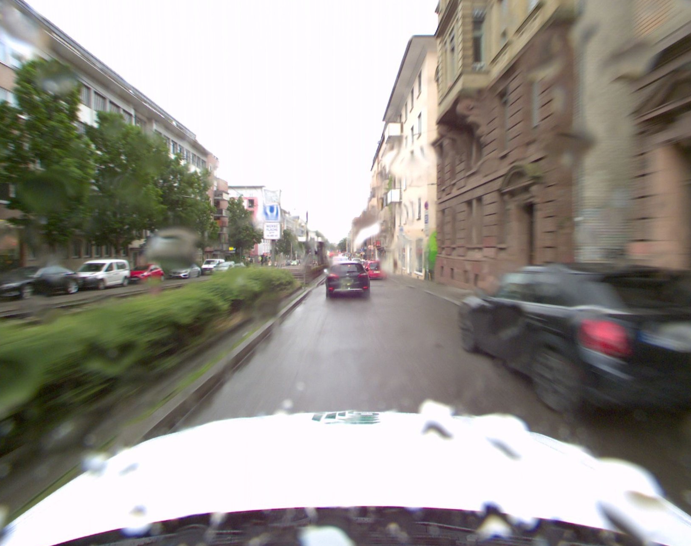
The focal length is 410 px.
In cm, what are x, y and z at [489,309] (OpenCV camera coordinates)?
(197, 49, 566)

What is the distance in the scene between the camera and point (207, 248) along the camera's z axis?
63213mm

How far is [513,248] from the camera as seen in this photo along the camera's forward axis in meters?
13.8

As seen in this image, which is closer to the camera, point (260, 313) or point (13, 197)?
point (260, 313)

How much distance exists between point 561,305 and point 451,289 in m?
14.3

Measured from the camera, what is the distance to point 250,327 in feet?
26.1

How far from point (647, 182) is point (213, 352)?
27.0 feet

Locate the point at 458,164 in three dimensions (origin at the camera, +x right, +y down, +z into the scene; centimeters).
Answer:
(543, -520, 1969)

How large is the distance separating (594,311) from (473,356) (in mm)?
2745

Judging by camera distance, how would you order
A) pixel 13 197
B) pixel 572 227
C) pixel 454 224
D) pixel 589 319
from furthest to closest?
1. pixel 13 197
2. pixel 454 224
3. pixel 572 227
4. pixel 589 319

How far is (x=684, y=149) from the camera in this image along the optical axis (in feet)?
23.2

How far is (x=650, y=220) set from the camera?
7381 mm

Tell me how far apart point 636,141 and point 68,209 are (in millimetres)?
26257

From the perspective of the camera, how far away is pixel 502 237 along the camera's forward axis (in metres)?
14.5

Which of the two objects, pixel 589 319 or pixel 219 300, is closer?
pixel 589 319

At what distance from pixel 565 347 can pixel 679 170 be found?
561cm

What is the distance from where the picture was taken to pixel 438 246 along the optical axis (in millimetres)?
24080

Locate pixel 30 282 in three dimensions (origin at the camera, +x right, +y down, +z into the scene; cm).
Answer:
(-1397, 41, 1801)

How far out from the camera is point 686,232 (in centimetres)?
710

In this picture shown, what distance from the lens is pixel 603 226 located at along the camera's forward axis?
10.9m

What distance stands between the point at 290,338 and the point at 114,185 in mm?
29141

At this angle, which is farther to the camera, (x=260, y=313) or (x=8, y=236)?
(x=8, y=236)

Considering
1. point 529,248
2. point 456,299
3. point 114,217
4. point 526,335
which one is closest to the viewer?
point 526,335
